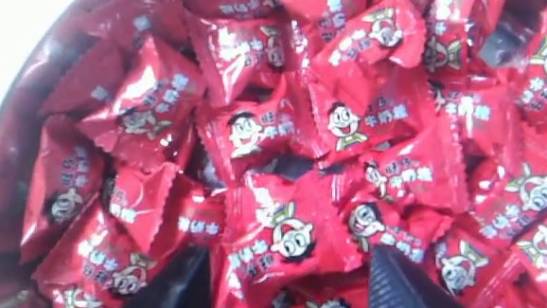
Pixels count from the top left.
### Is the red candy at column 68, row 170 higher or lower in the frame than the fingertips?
Higher.

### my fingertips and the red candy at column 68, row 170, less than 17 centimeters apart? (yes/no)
Yes.

